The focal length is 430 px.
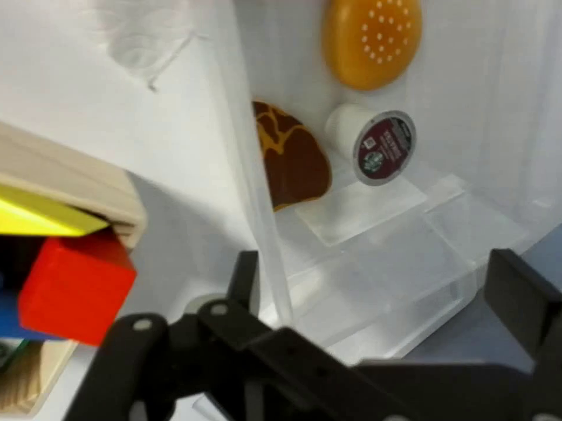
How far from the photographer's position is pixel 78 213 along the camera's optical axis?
17.7 centimetres

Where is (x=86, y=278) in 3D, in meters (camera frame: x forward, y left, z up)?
(0.184, 0.082, -0.029)

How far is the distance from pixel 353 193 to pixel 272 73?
109mm

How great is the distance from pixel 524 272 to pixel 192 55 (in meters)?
0.193

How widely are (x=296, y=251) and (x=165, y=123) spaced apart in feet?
0.491

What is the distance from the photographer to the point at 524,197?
1.565ft

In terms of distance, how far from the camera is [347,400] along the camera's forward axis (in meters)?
0.074

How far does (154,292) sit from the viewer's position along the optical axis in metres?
0.308

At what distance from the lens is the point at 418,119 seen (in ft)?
1.111

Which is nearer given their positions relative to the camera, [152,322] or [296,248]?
[152,322]

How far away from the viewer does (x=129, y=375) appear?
0.090 m

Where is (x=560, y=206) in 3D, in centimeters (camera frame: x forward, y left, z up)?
(52.8, -35.1, 0.5)

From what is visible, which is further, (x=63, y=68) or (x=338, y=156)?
(x=338, y=156)

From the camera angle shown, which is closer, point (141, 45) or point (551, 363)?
point (551, 363)

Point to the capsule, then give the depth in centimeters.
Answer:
[381, 148], 26.2 centimeters

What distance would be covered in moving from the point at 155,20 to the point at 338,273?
0.251m

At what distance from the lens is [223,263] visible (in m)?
0.324

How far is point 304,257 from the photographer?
354mm
